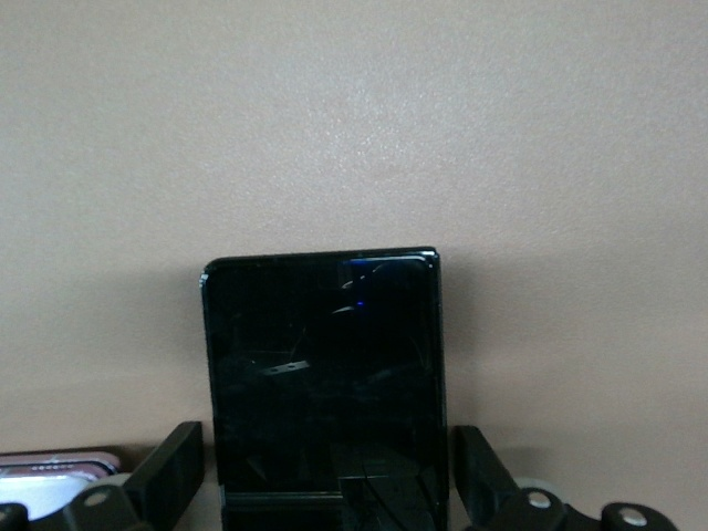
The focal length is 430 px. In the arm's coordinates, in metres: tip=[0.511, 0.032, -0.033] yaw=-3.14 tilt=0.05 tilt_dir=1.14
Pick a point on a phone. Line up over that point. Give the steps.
Phone: at (325, 340)
Spot straight below the gripper: (330, 432)
Offset right in the image: about 0.004 m
Offset up in the image: about 0.049 m
Image right, in the arm's axes = (cos(yaw), sin(yaw)) = (cos(-3.14), sin(-3.14)) = (-1.000, -0.002)
Image up, in the arm's axes = (-sin(yaw), cos(yaw)) = (0.002, -1.000)
Move = offset right * image right + offset up * image up = 0.004 * (-1.000, -0.002) + 0.049 * (0.002, -1.000) = (-0.004, -0.049) m
Target = tip + move = (0.511, 0.032) + (-0.004, -0.049) = (0.507, -0.017) m
Distance to move = sqrt((-0.004)^2 + (-0.049)^2) = 0.049 m
Lined up before moving (within 0.02 m)? 0.049 >= 0.02, so no
